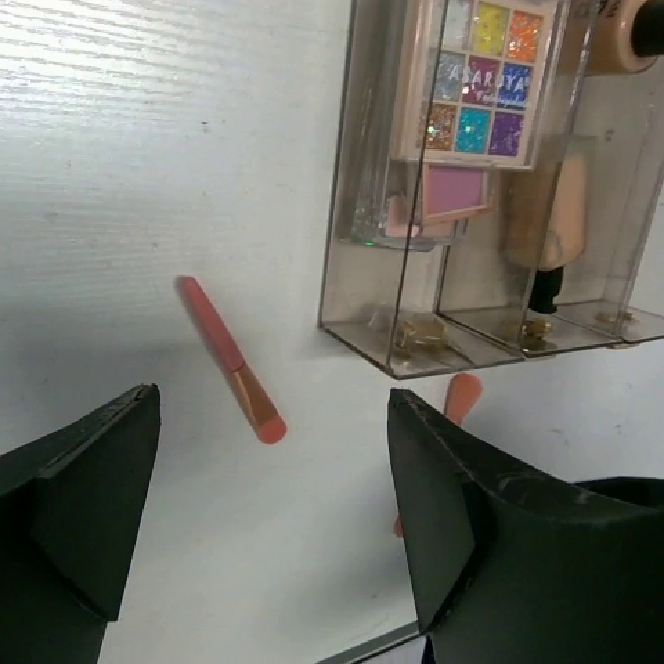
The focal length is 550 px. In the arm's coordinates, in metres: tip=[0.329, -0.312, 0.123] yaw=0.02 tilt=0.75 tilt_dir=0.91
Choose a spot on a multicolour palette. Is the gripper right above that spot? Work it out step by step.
Multicolour palette: pixel (490, 54)
Where the gripper would land: (157, 307)
Offset right in the picture: about 0.128 m
Offset up in the picture: about 0.101 m
Picture right, in the arm's axes = (cos(yaw), sin(yaw)) = (cos(0.02), sin(0.02)) = (1.000, 0.020)
Picture up, in the arm's axes = (-sin(yaw), cos(yaw)) = (-0.020, 1.000)
Move = offset right * picture right + offset up * picture up = 0.128 * (1.000, 0.020) + 0.101 * (-0.020, 1.000) = (0.126, 0.104) m
Target = tip + move = (0.329, -0.312) + (0.126, 0.104) = (0.455, -0.208) m
Distance to move = sqrt(0.126^2 + 0.104^2) = 0.163 m
Lined up (within 0.02 m)? 0.163 >= 0.02, so no
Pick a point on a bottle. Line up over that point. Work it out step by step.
Bottle: pixel (638, 31)
Where the gripper would land: (157, 307)
Offset right in the picture: about 0.202 m
Offset up in the picture: about 0.115 m
Picture right, in the arm's axes = (cos(yaw), sin(yaw)) = (cos(0.02), sin(0.02)) = (1.000, 0.020)
Picture up, in the arm's axes = (-sin(yaw), cos(yaw)) = (-0.020, 1.000)
Move = offset right * picture right + offset up * picture up = 0.202 * (1.000, 0.020) + 0.115 * (-0.020, 1.000) = (0.200, 0.119) m
Target = tip + move = (0.329, -0.312) + (0.200, 0.119) = (0.529, -0.193) m
Distance to move = sqrt(0.200^2 + 0.119^2) = 0.233 m
Lined up to begin with (within 0.02 m)? 0.233 >= 0.02, so no
